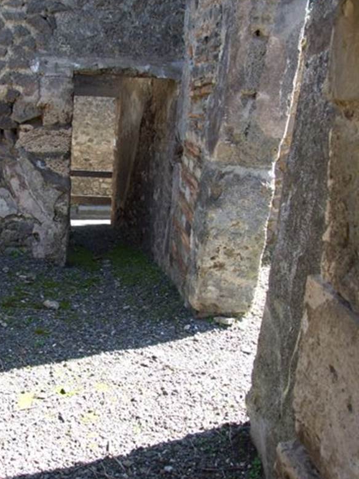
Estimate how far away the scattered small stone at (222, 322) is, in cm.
423.4
